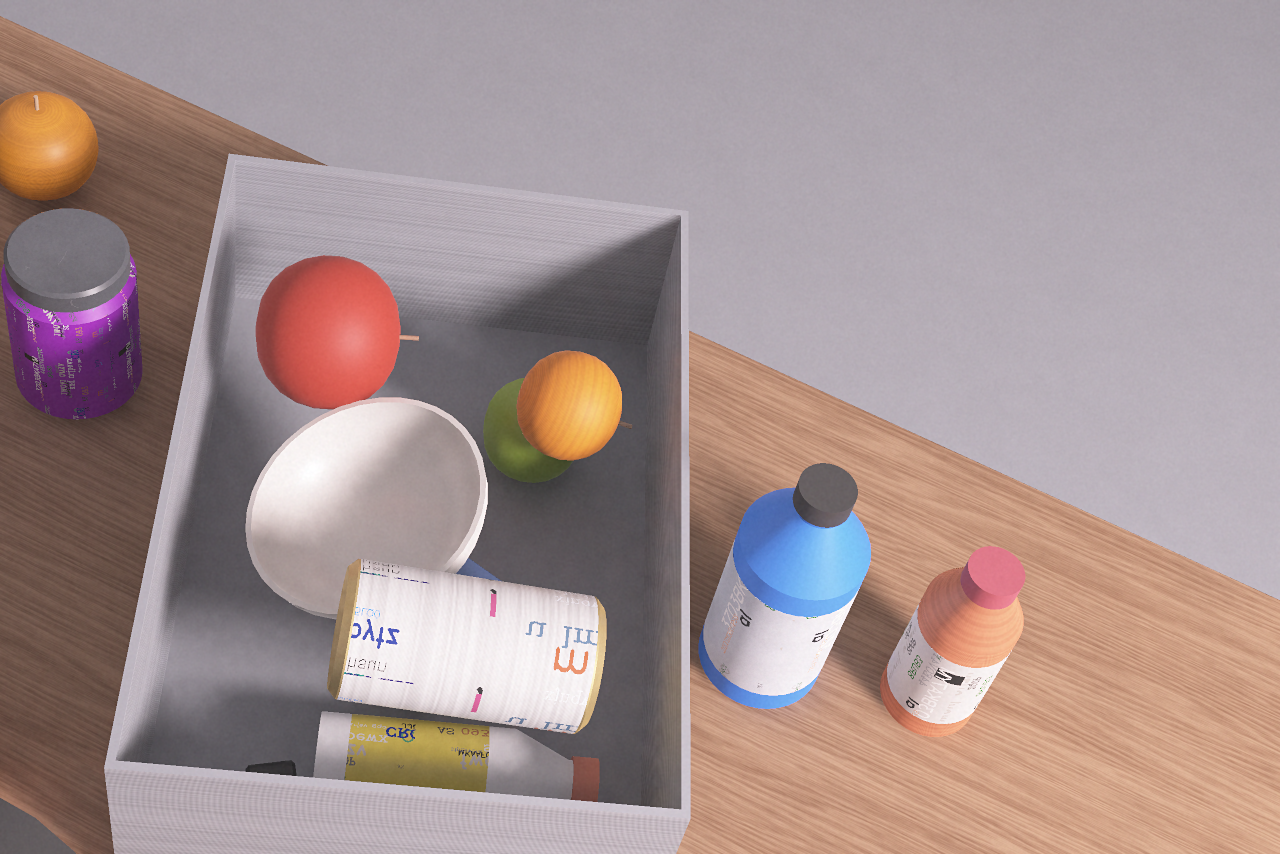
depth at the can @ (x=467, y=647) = 0.875 m.
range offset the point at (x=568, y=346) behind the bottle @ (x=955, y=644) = 0.192 m.
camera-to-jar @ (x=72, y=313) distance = 1.019 m.
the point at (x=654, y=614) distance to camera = 1.028 m.
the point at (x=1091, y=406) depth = 2.388 m.
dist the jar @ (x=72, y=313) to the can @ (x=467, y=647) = 0.309 m.
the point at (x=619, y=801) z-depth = 0.999 m.
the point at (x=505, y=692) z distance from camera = 0.882 m.
